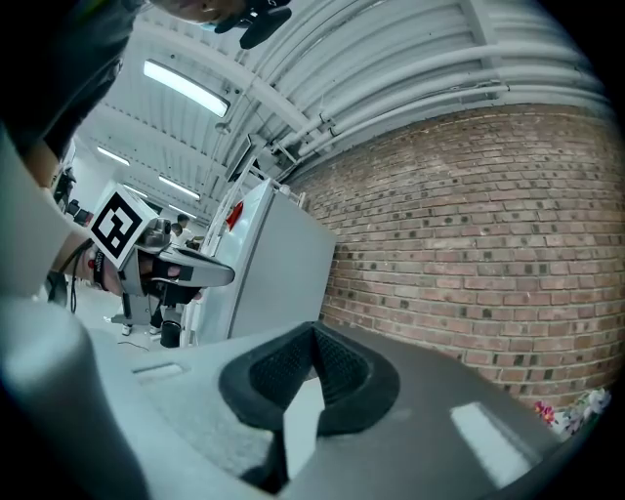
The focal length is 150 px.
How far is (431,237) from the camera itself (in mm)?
617

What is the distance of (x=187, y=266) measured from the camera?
0.144 meters

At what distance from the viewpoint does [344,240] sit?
1005 mm

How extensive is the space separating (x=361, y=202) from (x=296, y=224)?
1.840ft

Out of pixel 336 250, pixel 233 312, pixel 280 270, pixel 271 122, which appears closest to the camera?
pixel 233 312

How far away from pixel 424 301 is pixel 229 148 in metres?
3.106

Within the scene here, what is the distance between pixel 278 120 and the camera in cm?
149.5

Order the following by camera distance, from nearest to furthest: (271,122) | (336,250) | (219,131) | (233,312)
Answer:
(233,312), (336,250), (219,131), (271,122)

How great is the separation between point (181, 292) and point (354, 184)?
4.098ft

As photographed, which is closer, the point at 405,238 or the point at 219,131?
the point at 405,238

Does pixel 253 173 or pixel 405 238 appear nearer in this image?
pixel 405 238

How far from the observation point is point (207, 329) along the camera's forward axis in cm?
54.7

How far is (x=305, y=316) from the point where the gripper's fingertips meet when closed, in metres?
0.733

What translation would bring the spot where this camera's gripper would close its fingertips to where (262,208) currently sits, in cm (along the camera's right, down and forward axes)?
(-19.8, -22.9, 47.9)

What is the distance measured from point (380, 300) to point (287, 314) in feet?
1.554

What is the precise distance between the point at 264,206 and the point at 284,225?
0.128 meters

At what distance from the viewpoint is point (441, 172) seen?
64.4cm

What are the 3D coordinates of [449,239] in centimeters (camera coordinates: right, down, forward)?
(65.2, -5.2, 54.9)

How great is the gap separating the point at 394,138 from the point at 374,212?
0.760 m

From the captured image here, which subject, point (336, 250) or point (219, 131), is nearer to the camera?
point (336, 250)

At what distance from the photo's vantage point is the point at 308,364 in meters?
0.094

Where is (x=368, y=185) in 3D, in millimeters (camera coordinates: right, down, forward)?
(425, -491, 1013)

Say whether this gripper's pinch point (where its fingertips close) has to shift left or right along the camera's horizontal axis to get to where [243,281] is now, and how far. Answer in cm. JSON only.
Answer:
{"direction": "left", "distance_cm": 25.6}

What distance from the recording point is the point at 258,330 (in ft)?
1.867

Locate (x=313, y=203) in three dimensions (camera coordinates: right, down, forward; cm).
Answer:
(2.3, -46.6, 142.3)

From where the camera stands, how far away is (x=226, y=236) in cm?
76.8

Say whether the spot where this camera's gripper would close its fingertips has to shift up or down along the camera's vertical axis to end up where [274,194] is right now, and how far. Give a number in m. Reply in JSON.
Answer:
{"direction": "up", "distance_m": 0.304}
